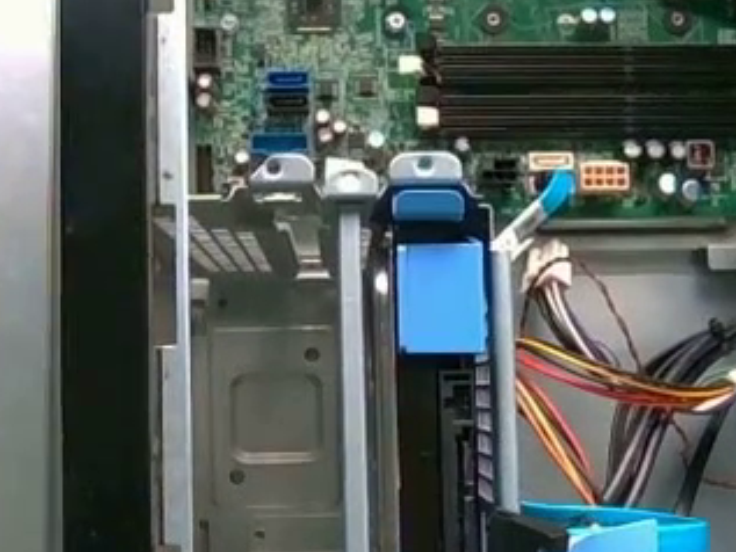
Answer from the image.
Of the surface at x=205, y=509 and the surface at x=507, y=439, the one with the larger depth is the surface at x=205, y=509.
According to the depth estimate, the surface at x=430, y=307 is 8.6 inches from the camera.
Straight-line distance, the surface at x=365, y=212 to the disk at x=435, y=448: 2.4 inches.
